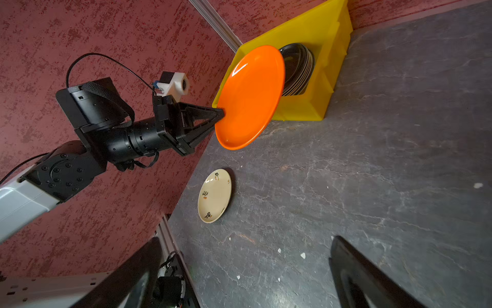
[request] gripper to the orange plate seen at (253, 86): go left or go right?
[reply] Right
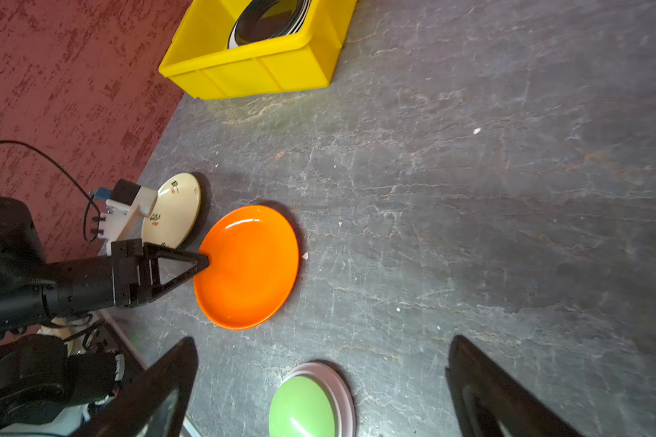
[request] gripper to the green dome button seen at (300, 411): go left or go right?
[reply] Left
